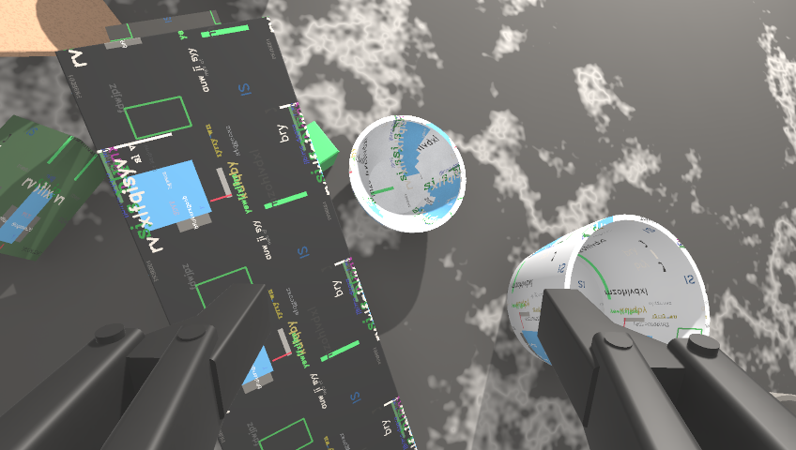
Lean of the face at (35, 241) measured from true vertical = 0°
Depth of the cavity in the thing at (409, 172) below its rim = 2.9 centimeters
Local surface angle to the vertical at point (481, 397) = 90°
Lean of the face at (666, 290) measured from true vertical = 6°
